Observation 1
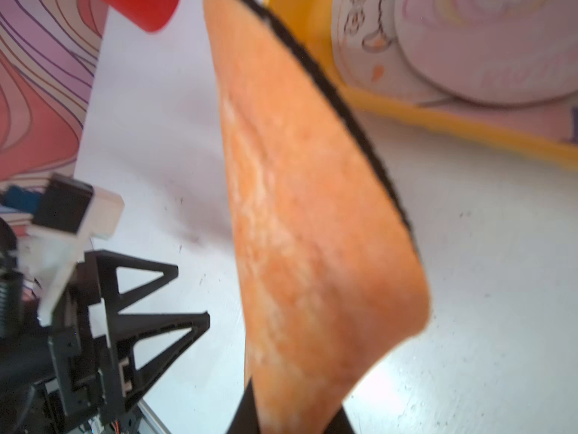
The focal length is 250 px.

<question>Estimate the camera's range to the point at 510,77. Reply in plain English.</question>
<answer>Around 7.5 inches.</answer>
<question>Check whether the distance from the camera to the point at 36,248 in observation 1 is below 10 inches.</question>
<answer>yes</answer>
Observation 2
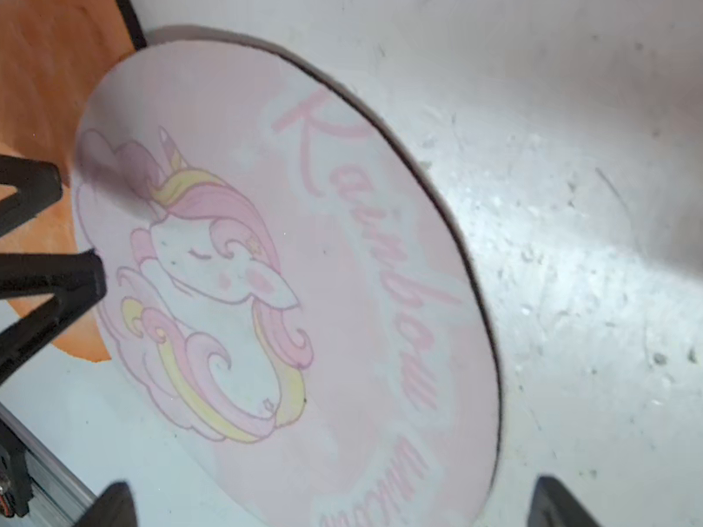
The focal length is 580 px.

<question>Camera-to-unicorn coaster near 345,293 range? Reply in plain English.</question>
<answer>That's 7.1 inches.</answer>
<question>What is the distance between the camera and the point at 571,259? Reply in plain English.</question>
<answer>Its depth is about 5.3 inches.</answer>
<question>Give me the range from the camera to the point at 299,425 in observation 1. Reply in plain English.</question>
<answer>2.3 inches from the camera.</answer>
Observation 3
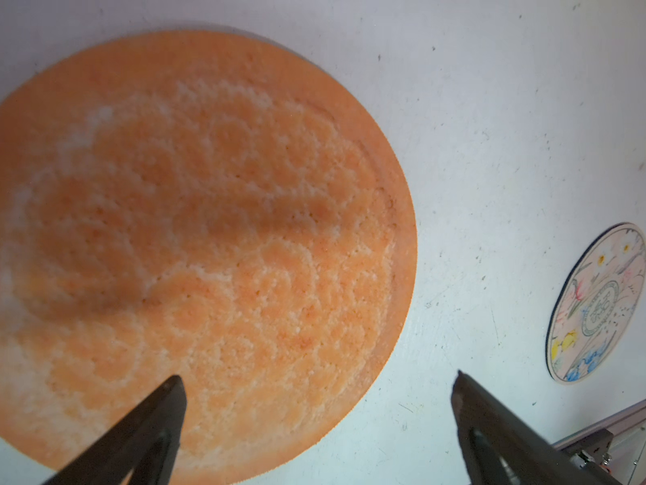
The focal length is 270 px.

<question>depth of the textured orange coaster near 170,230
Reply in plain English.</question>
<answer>Estimated at 4.4 inches.</answer>
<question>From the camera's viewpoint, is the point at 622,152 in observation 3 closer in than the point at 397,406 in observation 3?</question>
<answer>no</answer>
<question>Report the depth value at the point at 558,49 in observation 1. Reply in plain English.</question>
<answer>Somewhere near 7.1 inches.</answer>
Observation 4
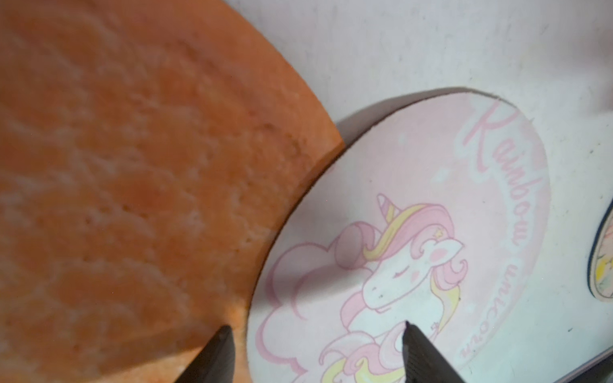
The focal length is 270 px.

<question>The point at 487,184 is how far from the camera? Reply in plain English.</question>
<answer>Around 5.0 inches.</answer>
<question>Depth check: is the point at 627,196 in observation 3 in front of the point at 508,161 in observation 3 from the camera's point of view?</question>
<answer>no</answer>
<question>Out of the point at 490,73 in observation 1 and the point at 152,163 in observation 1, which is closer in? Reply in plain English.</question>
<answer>The point at 490,73 in observation 1 is in front.</answer>
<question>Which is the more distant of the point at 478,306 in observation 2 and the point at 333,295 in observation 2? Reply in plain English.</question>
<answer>The point at 333,295 in observation 2.</answer>
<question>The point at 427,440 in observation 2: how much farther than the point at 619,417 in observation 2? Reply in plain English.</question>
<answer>About 1.6 inches.</answer>
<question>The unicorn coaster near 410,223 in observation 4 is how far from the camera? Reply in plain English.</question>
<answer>The camera is 4.6 inches from the unicorn coaster near 410,223 in observation 4.</answer>
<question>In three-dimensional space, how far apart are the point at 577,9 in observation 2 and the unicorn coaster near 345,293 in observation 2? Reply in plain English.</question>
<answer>3.9 inches or so.</answer>
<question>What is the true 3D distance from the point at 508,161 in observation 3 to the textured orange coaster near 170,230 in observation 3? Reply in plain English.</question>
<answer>That's roughly 8.6 inches.</answer>
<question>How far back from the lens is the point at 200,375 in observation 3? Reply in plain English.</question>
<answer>About 5.3 inches.</answer>
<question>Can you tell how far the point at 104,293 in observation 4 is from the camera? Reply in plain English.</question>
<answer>Roughly 3.2 inches from the viewpoint.</answer>
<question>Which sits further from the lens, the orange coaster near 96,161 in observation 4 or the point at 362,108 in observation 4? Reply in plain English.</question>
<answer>My answer is the point at 362,108 in observation 4.</answer>
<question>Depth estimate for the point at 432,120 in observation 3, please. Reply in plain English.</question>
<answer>The depth is 6.3 inches.</answer>
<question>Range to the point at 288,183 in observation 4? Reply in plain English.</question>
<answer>3.5 inches, roughly.</answer>
